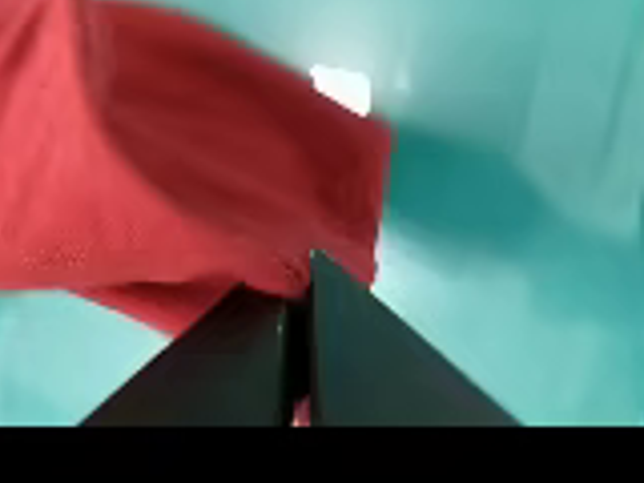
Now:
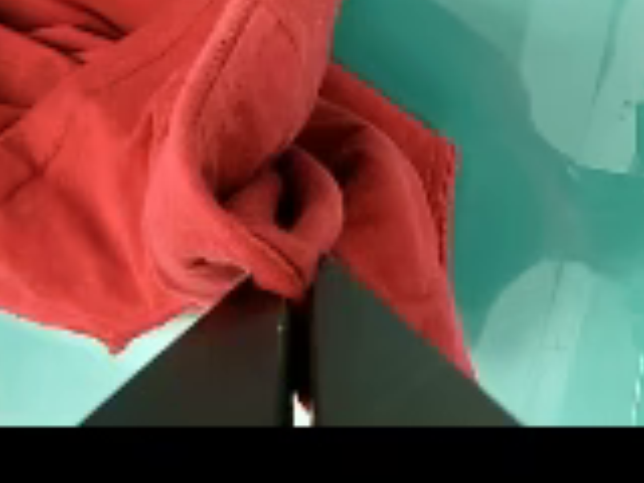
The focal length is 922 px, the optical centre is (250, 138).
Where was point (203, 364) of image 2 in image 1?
on the gripper
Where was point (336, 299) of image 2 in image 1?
on the gripper
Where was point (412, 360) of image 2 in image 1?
on the gripper
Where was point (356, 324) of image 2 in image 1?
on the gripper
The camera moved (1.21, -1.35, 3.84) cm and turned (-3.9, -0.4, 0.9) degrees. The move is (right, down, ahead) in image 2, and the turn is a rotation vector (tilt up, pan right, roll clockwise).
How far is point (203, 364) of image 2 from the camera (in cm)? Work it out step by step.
Same point in image 1: it moves with the camera, so can't triangulate
Depth: about 11.9 cm
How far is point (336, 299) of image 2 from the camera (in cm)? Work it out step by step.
Same point in image 1: it moves with the camera, so can't triangulate
Depth: about 14.4 cm
